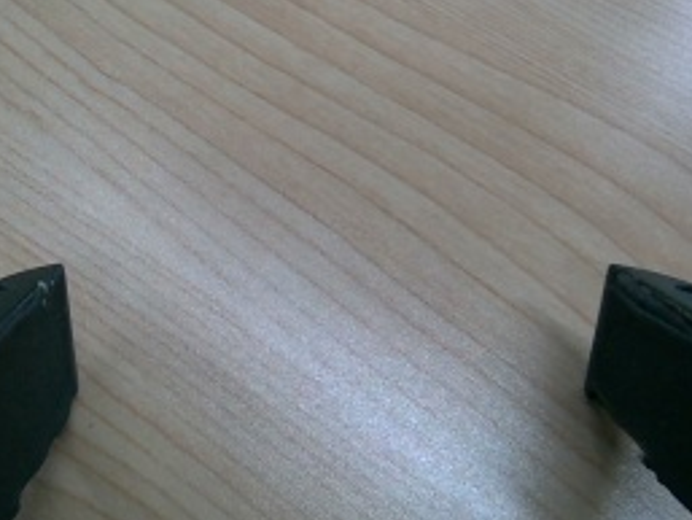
What distance is pixel 405,268 from the camera at? A rough figure will do.
113mm
How far apart are pixel 577,44 and pixel 12,49 in real space, point to point? A rough figure will do.
133mm
What's the depth to pixel 165,262? A rough figure will do.
108mm
Am I right that pixel 12,49 is closer to the camera than pixel 623,286, or not? Write 1 for yes and 0 for no.
0
Would you say pixel 577,44 is behind pixel 666,338, depth-wise, from the camera's view? Write 1 for yes and 0 for no.
1
How far is pixel 57,453 from where the picture was taken? A rough figure will do.
91mm
